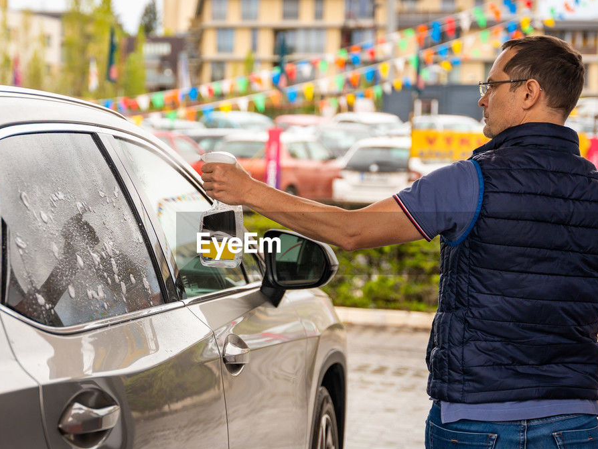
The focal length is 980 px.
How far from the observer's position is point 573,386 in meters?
2.47

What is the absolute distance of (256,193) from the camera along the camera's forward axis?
8.18ft

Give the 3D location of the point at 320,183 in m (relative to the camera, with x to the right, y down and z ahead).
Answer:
(0.44, -0.83, 20.25)

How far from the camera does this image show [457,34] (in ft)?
96.6

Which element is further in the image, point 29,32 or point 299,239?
point 29,32

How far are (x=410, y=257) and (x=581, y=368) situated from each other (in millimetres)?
8725

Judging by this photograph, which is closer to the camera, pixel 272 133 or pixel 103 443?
pixel 103 443

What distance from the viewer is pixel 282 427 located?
10.1 ft

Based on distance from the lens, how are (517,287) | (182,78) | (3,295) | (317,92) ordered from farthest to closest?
(317,92)
(182,78)
(517,287)
(3,295)

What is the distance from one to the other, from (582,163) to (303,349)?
1.29 meters

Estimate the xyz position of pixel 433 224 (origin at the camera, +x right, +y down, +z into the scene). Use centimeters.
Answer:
(33, 0, 242)

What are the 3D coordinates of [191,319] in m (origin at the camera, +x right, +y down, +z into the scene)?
(-0.28, 0.25, 2.53)

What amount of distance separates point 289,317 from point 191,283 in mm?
677

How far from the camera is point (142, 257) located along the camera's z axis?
2460mm

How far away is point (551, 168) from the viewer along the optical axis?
2.45m

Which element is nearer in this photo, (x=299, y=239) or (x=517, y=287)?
(x=517, y=287)

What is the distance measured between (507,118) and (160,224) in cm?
98

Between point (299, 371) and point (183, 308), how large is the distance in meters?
0.88

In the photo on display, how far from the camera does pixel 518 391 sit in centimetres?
241

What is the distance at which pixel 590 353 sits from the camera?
2513mm

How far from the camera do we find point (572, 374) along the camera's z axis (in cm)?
248

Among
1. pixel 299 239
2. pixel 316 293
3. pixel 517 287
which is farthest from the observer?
pixel 316 293

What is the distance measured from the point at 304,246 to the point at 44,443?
63.5 inches
